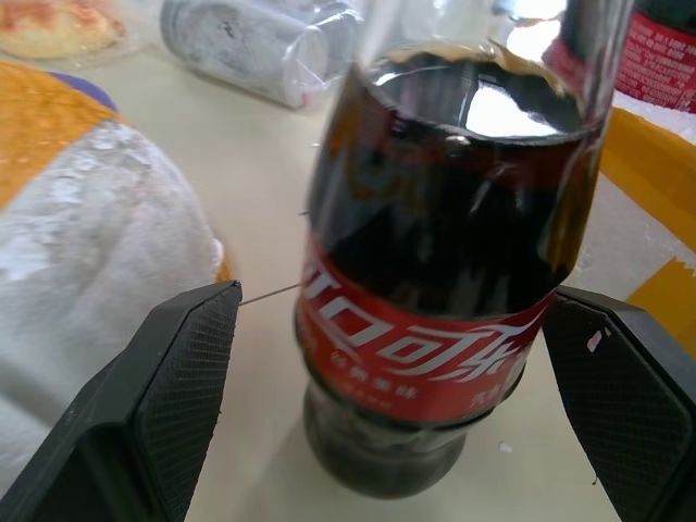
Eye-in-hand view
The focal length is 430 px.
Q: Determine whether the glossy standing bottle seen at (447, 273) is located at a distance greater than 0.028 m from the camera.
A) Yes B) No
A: A
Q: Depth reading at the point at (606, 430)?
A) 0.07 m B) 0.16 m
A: A
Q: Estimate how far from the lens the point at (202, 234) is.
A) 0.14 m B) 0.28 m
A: A
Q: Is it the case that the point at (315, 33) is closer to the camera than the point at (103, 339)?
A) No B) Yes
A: A
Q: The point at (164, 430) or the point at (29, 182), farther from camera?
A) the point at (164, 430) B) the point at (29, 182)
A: B
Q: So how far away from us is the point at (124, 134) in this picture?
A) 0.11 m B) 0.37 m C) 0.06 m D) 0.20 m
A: A
